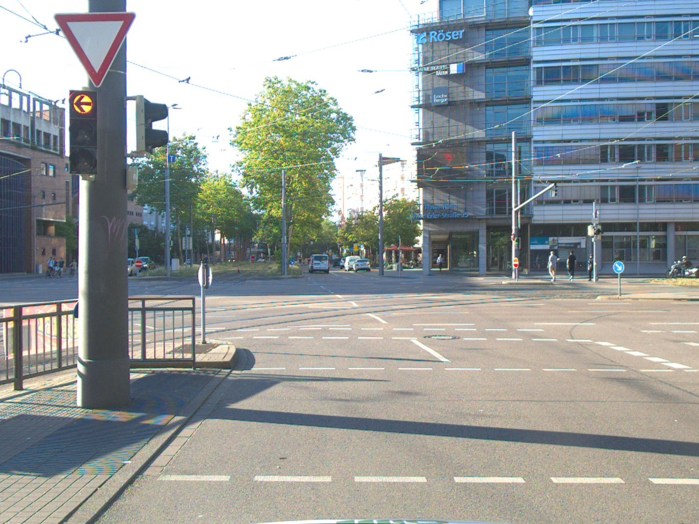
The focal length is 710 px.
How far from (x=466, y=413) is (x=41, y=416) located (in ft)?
13.9

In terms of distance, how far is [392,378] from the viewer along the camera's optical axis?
921cm

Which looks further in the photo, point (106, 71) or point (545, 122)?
point (545, 122)

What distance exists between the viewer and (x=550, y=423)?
682cm

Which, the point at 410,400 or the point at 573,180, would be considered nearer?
the point at 410,400

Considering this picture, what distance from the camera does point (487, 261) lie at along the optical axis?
72362 mm

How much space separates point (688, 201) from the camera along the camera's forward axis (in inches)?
2316

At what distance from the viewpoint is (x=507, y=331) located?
603 inches

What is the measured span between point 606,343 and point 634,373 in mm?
3603

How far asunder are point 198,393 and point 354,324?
29.2 ft

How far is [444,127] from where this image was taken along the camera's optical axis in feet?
206

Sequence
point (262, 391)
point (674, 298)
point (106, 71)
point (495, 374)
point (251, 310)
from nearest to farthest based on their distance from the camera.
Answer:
point (106, 71) < point (262, 391) < point (495, 374) < point (251, 310) < point (674, 298)

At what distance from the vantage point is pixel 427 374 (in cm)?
958

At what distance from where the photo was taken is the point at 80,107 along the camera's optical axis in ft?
23.1

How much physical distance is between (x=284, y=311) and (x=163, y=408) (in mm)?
14135

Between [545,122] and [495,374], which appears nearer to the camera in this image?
[495,374]

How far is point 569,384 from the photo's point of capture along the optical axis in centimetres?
886

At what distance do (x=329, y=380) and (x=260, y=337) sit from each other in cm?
511

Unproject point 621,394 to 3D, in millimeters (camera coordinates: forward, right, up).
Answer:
(8245, 3182, -1483)

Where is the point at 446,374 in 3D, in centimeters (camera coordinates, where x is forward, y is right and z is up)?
(946, 131, -145)

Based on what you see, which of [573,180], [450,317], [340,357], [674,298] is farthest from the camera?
[573,180]

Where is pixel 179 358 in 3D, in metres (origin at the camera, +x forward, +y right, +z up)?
(10.16, -2.44, -1.32)

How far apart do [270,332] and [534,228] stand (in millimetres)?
51124
